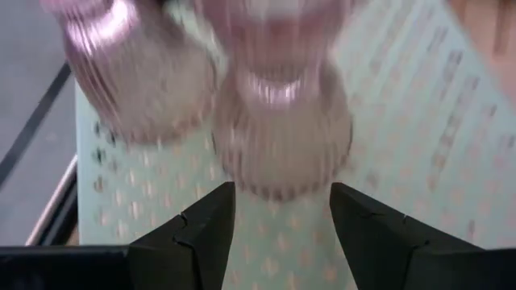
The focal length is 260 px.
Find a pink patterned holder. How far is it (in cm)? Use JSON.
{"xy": [143, 68], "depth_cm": 12.0}
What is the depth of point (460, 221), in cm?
11.4
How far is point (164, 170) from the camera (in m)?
0.132
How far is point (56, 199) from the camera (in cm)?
26.0
